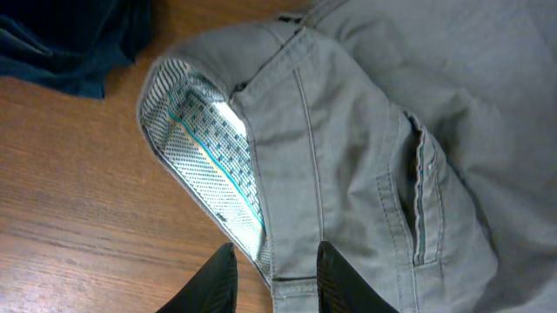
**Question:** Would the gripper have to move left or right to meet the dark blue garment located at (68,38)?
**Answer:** left

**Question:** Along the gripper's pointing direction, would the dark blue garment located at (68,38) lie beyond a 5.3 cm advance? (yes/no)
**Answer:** Yes.

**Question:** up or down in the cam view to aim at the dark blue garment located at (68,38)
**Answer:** up

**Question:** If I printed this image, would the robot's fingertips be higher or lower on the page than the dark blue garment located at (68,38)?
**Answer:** Lower.

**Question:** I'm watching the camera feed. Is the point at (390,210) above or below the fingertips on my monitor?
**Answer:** Above.

